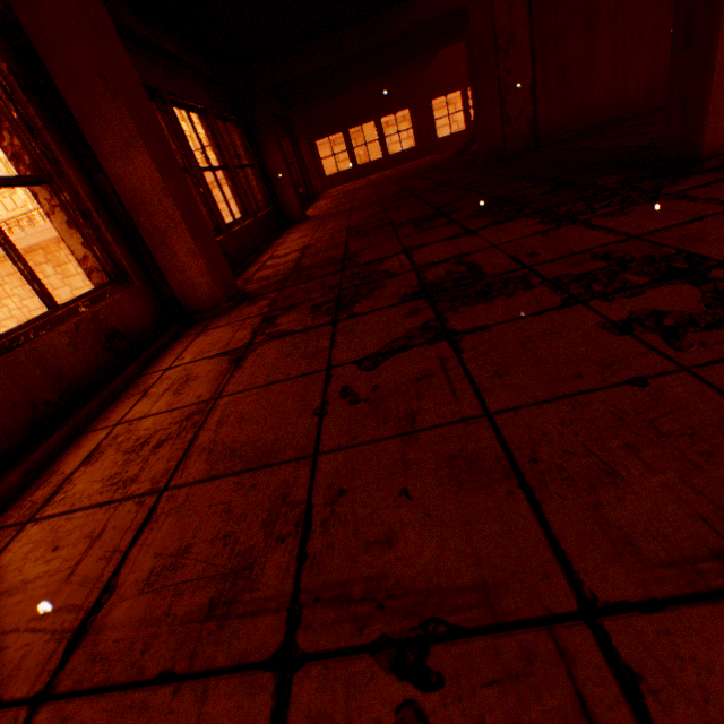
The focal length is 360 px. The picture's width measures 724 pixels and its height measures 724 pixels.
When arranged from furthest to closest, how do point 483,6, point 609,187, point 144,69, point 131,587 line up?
1. point 483,6
2. point 144,69
3. point 609,187
4. point 131,587

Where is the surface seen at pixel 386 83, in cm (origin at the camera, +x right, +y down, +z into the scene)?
(82, -938, 1218)

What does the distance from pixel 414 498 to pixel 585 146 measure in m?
6.22

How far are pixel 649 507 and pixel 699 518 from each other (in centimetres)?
7

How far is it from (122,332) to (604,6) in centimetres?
858

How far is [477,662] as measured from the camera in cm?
61

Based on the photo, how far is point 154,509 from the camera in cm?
118

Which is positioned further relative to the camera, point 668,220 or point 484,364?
point 668,220

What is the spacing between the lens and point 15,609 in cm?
99

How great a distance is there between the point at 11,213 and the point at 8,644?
62370 mm

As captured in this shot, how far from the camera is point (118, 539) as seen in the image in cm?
111

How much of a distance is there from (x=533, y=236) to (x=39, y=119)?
10.6 feet

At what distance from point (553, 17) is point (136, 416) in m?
8.39

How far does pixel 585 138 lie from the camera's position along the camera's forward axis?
19.2 ft

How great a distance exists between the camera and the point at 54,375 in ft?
6.34

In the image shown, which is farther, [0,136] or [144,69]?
[144,69]

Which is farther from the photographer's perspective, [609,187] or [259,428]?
[609,187]

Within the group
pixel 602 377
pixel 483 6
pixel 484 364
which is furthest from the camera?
pixel 483 6

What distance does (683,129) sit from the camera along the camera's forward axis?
2607mm

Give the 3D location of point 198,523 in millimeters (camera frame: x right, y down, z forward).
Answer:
(-482, 476, 1068)

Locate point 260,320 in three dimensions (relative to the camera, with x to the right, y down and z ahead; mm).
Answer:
(-724, -295, 2588)

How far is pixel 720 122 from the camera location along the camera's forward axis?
2451mm

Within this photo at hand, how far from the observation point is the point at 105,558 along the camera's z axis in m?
1.06
